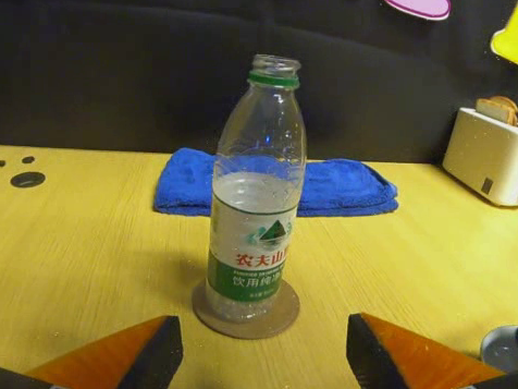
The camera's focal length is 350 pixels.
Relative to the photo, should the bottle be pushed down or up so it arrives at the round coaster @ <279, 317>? down
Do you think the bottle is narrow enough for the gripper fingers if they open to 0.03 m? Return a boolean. false
